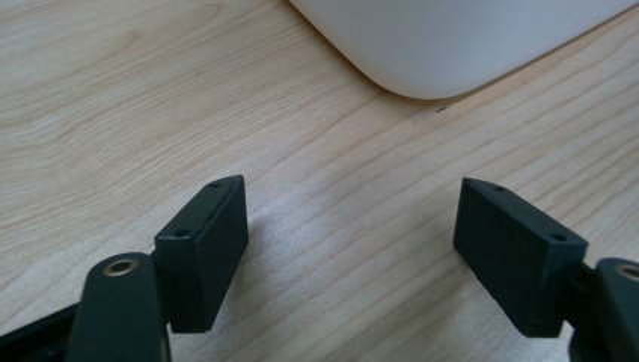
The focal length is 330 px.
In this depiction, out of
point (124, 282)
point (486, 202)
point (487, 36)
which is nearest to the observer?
point (124, 282)

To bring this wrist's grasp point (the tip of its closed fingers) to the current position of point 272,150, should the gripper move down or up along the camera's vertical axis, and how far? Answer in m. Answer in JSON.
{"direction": "up", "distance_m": 0.019}

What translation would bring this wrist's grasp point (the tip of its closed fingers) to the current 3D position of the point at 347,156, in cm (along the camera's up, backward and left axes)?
(1.7, -0.8, -0.1)

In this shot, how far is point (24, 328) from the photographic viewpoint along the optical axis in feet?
0.19

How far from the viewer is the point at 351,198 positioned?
0.11 meters

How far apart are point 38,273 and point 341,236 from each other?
0.309 ft

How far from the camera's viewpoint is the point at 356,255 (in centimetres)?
10.4

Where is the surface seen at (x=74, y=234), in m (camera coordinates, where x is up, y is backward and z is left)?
(-0.017, -0.106, 0.080)

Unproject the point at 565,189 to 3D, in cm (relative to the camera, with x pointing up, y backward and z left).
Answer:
(-0.3, -11.6, -8.8)

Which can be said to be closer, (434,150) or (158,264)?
(158,264)

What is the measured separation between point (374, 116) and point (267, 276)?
2.90 inches

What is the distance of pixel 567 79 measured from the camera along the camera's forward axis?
0.468 feet

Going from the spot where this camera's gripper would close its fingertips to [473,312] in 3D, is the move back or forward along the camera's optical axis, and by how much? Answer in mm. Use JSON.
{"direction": "back", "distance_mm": 18}

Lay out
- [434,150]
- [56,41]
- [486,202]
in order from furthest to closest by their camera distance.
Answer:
[56,41] → [434,150] → [486,202]

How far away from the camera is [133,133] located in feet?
0.41

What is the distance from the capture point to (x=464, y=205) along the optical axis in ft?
0.29

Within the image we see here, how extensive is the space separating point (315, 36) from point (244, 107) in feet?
0.17

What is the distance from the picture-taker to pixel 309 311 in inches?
3.77

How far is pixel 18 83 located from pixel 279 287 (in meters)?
0.14

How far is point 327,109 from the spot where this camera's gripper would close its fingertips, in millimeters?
42

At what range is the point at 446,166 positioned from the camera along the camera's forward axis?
0.12 meters

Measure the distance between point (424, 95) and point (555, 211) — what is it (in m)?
0.06

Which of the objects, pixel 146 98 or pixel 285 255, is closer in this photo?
pixel 285 255

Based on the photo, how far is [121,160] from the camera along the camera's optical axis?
120 mm

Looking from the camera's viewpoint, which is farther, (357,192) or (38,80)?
(38,80)

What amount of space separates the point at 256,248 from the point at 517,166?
0.323 ft

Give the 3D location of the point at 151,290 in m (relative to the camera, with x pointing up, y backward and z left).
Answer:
(-0.019, -0.056, 0.029)
